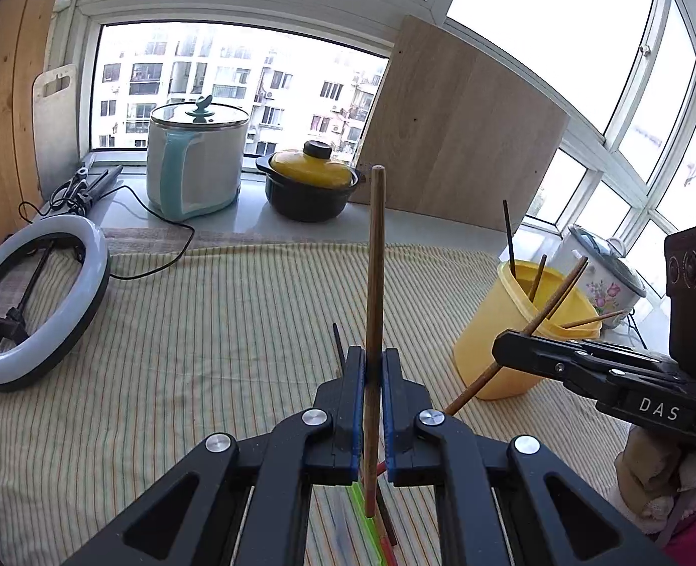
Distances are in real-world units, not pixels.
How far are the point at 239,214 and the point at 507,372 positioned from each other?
0.45 metres

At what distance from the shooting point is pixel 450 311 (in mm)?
444

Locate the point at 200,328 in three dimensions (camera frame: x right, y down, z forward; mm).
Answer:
(-156, 48, 298)

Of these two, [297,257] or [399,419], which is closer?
[399,419]

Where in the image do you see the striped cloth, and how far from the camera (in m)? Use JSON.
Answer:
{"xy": [193, 321], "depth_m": 0.300}

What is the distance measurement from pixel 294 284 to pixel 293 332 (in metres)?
0.08

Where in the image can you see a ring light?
(31, 303)

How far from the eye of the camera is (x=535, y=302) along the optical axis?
359 millimetres

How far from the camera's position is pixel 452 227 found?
2.311 feet

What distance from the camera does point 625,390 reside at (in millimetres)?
86

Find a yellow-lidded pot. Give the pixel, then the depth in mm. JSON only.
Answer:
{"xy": [310, 181], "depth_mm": 470}

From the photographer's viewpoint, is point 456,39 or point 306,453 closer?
point 306,453

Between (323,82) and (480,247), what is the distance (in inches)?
20.22

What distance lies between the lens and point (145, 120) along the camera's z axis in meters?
0.48

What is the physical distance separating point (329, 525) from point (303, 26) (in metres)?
0.70

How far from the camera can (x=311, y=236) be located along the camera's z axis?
0.49 m

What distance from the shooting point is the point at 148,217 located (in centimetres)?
40.5

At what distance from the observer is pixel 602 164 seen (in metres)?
0.80

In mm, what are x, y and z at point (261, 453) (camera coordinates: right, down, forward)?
(-23, 45, 71)

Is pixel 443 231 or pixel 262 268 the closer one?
pixel 262 268

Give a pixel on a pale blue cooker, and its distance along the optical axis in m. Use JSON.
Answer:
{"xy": [193, 162], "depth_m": 0.364}
